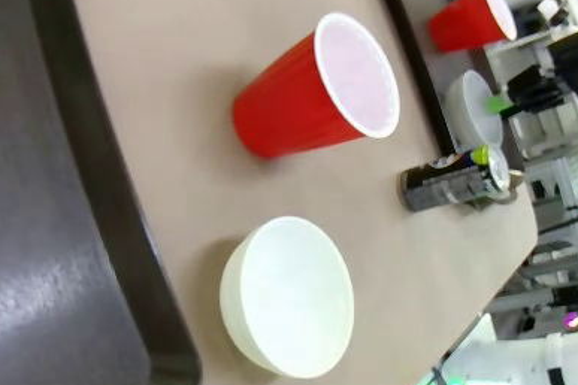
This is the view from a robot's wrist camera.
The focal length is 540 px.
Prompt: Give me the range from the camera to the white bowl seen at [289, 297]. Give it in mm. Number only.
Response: 373

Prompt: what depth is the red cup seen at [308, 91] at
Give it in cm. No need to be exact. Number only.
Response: 35

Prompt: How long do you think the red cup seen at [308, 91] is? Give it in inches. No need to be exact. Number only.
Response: 5

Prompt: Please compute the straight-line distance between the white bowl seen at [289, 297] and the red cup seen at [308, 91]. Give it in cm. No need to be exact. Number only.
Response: 14

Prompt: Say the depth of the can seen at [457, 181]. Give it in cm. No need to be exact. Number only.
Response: 55

